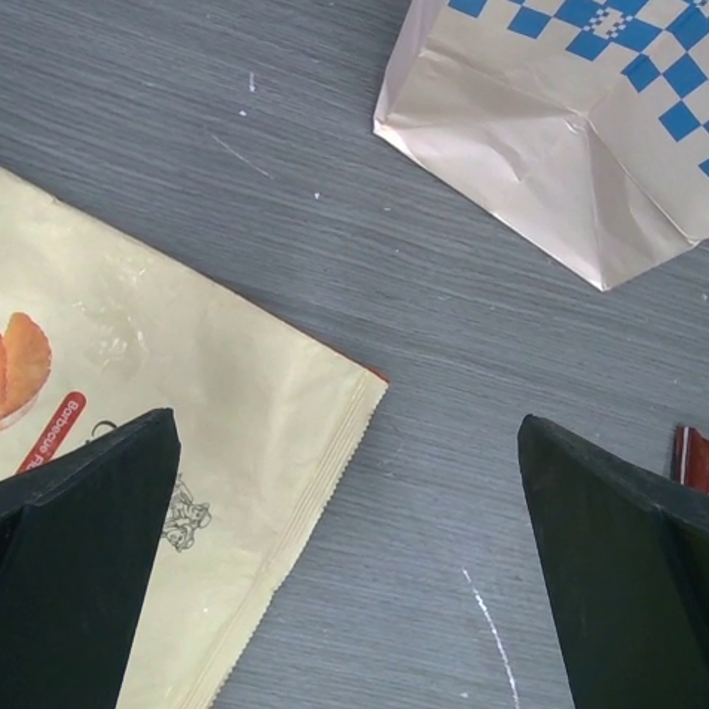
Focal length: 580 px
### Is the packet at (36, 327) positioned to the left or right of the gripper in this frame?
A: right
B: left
B

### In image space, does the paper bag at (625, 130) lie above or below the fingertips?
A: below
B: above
B

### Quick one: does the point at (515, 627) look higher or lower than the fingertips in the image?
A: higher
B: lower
B

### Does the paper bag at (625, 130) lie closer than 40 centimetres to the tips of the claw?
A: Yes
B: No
A

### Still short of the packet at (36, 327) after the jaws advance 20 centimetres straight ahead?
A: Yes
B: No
B

